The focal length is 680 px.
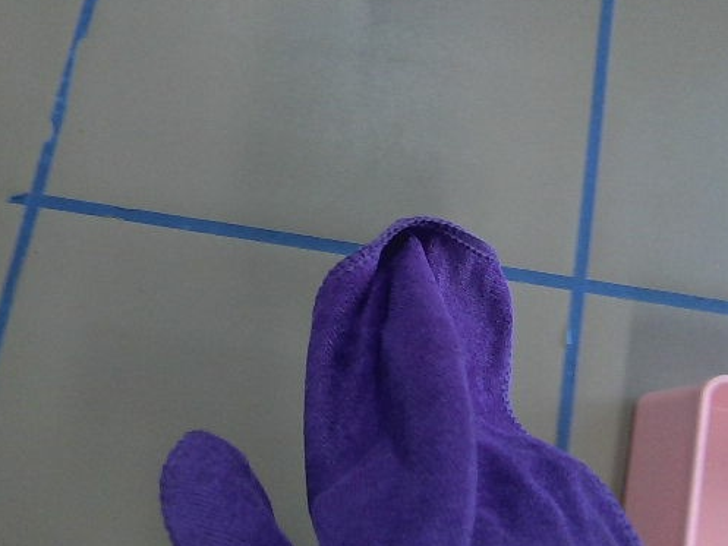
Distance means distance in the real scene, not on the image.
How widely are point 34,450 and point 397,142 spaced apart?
339 millimetres

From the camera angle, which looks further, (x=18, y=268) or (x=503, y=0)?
(x=503, y=0)

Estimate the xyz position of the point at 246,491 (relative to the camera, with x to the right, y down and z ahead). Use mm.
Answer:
(-30, 55, 172)

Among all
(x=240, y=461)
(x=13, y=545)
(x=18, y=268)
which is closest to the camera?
(x=240, y=461)

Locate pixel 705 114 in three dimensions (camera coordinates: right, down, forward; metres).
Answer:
(0.265, -0.123, 0.530)

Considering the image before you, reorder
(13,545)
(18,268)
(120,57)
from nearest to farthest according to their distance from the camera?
(13,545) < (18,268) < (120,57)

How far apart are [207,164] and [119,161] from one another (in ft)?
0.21

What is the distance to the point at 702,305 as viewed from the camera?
50.5 cm

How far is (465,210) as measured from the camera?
0.51 m

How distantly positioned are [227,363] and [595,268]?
0.28 m

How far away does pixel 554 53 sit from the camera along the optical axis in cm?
53.2

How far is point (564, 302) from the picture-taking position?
19.67 inches

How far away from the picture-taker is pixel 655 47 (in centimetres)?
53.7

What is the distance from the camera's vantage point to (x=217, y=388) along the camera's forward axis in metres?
0.47

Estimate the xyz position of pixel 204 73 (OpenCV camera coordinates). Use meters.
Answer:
(-0.123, -0.153, 0.514)

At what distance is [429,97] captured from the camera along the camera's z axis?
52.0cm

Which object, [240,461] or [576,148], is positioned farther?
[576,148]

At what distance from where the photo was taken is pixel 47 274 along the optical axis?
482 mm

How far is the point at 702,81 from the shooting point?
53.4cm

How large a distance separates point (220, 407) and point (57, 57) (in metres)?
0.29

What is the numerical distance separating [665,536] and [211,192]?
37.2cm

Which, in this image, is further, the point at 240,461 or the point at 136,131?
the point at 136,131

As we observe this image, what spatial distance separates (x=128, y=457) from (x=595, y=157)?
15.94 inches
